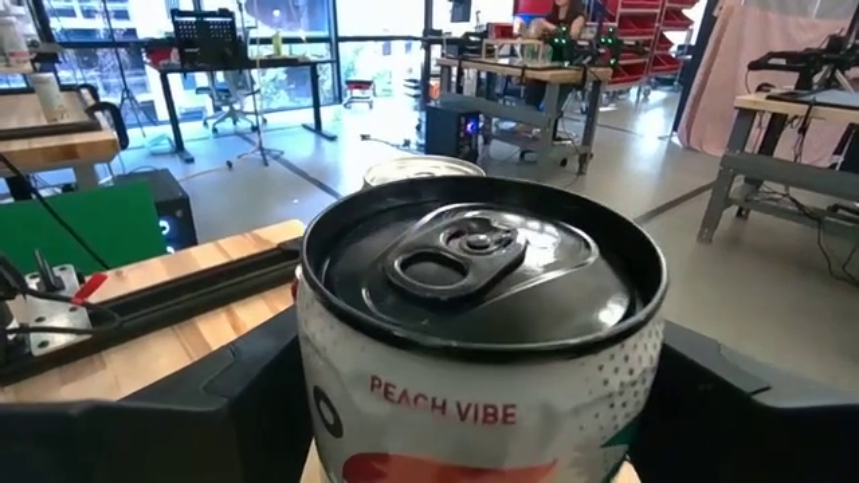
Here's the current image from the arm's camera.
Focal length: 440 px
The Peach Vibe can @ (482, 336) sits 4.7 cm from the gripper's fingertips.
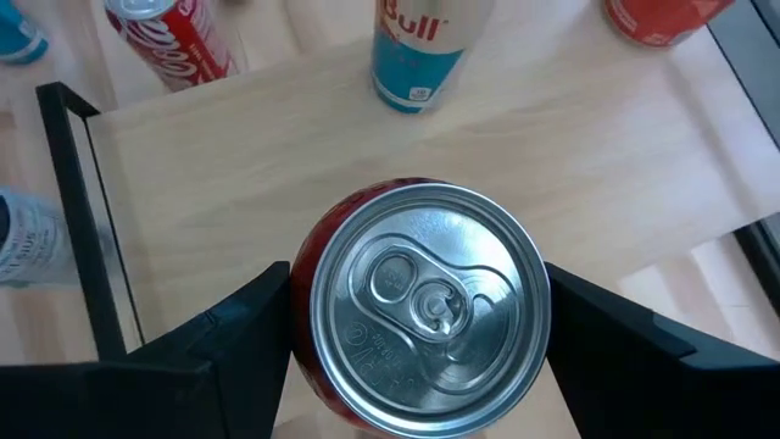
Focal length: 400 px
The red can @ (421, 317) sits 2.1 cm from the gripper's fingertips.
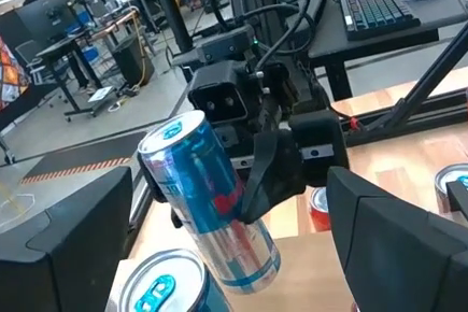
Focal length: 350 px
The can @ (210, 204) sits 11.9 cm from the gripper's fingertips.
